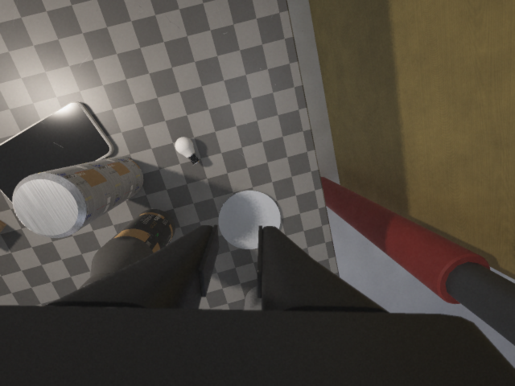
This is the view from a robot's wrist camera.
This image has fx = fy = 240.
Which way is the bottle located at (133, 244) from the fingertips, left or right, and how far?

left by 11.3 centimetres

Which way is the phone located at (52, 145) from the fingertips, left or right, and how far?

left by 24.0 centimetres

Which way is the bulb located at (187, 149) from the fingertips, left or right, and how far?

left by 8.1 centimetres

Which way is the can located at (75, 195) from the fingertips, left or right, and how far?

left by 13.3 centimetres

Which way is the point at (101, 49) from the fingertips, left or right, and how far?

left by 17.4 centimetres

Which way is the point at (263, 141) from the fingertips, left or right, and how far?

right by 1.1 centimetres

